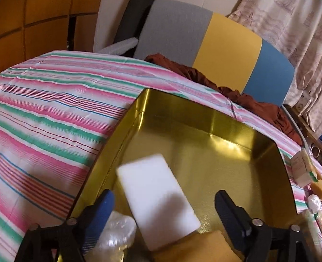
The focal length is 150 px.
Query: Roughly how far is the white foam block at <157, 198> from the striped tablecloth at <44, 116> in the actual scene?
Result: 240 millimeters
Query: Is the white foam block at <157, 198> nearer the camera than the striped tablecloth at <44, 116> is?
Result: Yes
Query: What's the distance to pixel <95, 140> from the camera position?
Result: 200 millimeters
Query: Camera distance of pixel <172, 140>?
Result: 233 millimeters
